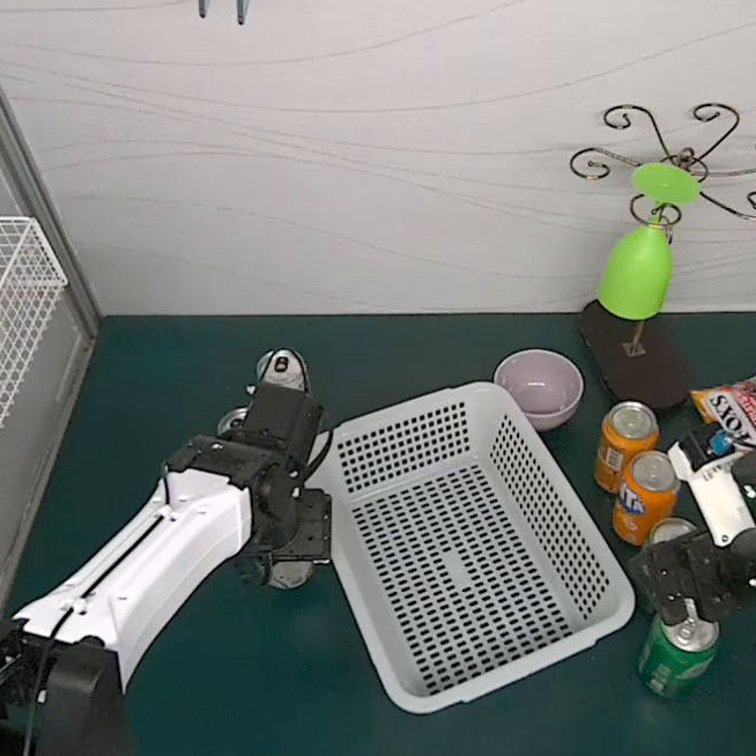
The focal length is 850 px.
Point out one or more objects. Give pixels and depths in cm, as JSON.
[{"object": "orange Fanta can", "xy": [625, 428], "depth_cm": 99.3}, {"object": "black scrolled metal rack", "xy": [676, 177], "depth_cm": 95.1}, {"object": "pink ceramic cup", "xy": [549, 386], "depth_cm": 113.0}, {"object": "dark oval stand base", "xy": [634, 361], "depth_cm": 118.6}, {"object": "green plastic goblet", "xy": [631, 284], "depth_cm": 100.6}]
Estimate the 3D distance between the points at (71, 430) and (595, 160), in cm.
75.9
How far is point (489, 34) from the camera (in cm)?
94.5
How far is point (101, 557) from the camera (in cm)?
52.3
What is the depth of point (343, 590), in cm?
85.5
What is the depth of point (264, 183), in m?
1.095
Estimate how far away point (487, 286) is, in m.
1.253
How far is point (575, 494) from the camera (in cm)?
93.6
